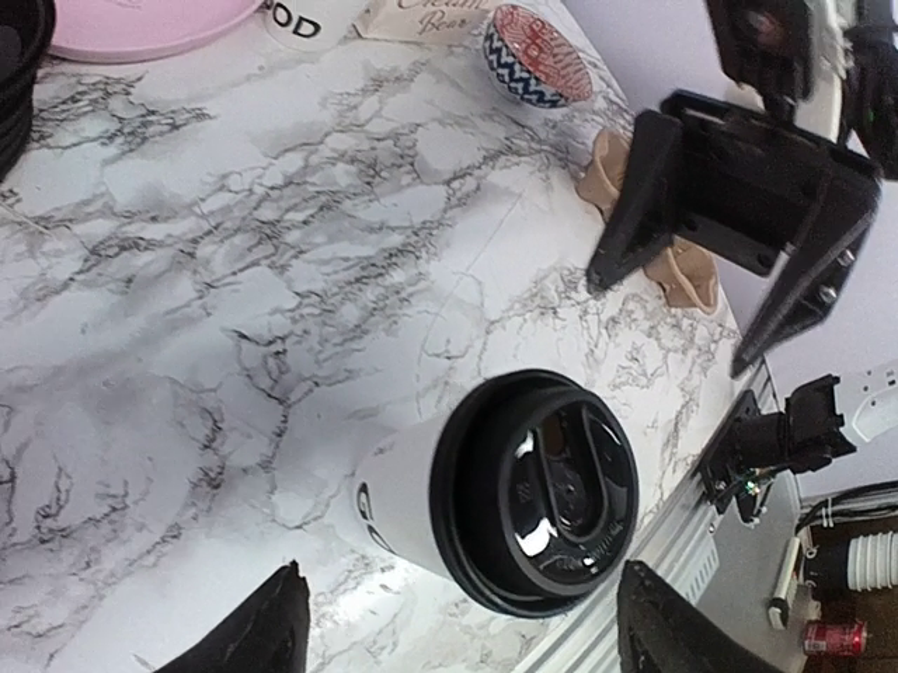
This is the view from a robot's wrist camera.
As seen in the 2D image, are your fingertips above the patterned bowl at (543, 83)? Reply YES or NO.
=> NO
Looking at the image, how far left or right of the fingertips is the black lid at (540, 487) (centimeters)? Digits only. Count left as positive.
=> -2.4
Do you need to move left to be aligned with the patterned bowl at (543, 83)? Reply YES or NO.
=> NO
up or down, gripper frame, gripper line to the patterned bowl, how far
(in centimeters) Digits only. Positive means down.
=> -13.9
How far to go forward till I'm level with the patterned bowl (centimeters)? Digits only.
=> 33.8
